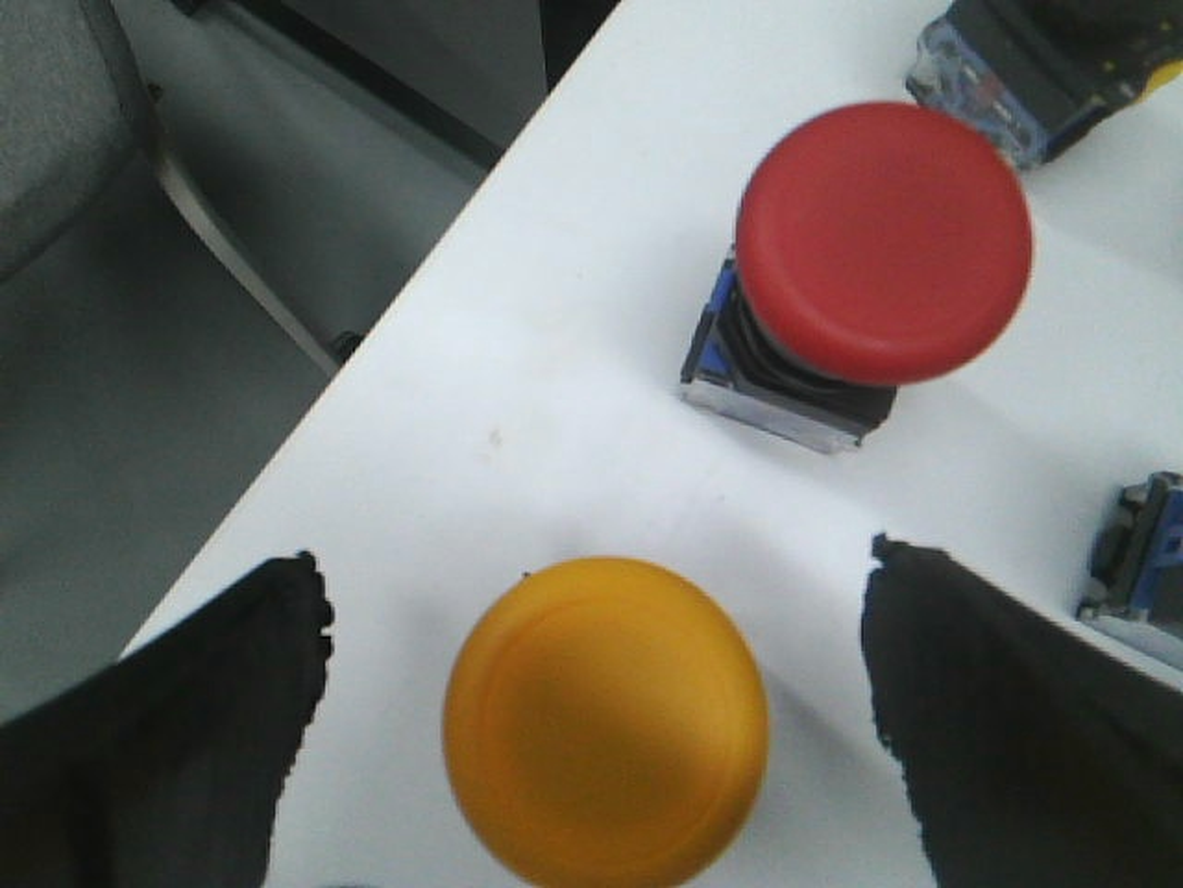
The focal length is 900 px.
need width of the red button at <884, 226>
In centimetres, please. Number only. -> 3.7
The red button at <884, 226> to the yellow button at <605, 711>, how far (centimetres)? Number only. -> 6.9
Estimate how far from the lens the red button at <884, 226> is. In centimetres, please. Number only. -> 11.7
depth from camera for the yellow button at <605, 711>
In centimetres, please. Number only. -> 10.4
